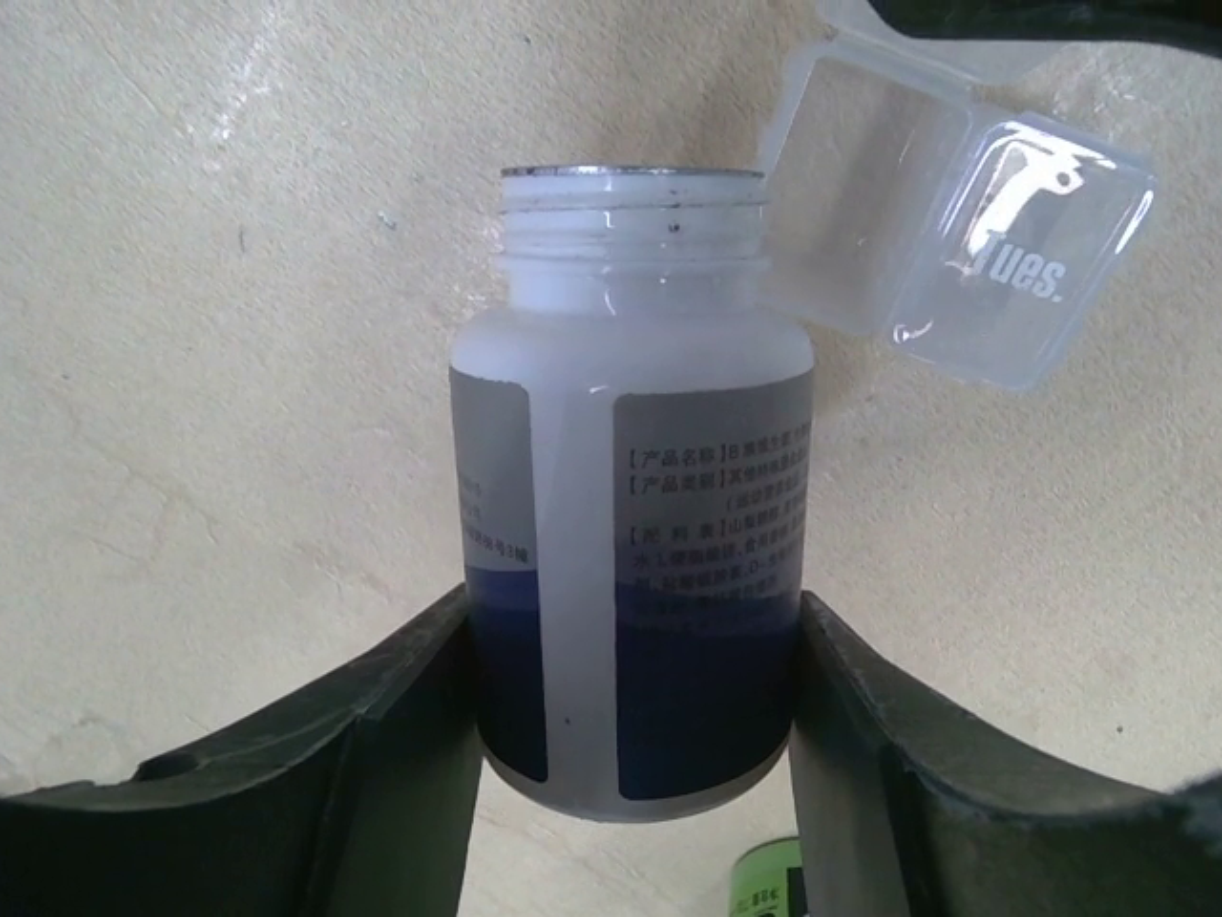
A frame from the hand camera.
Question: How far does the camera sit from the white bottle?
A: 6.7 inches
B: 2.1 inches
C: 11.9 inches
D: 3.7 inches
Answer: D: 3.7 inches

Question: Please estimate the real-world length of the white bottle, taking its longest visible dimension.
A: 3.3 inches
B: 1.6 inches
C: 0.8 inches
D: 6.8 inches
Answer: A: 3.3 inches

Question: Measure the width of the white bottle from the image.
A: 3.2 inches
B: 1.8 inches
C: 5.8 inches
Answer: B: 1.8 inches

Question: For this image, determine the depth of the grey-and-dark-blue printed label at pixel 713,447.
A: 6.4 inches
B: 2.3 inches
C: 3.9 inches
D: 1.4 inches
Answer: C: 3.9 inches

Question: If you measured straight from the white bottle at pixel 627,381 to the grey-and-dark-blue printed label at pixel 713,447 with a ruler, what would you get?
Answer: 0.5 inches

